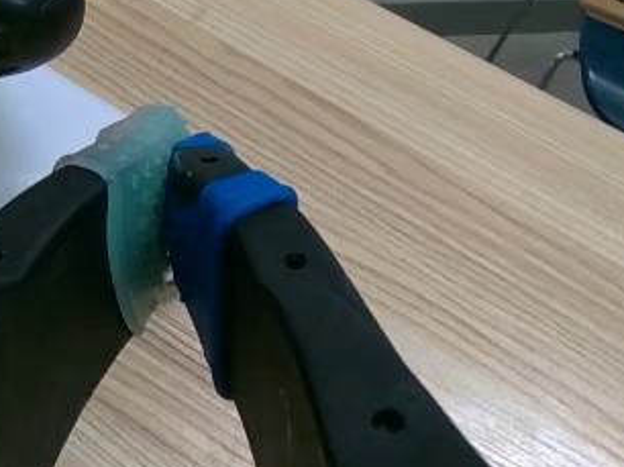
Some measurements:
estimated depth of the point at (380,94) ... 36.3 centimeters.
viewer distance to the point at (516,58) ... 151.7 centimeters.
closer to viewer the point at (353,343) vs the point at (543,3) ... The point at (353,343).
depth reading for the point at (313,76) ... 36.0 centimeters.
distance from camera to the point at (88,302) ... 10.6 centimeters.
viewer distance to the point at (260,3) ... 38.0 centimeters.
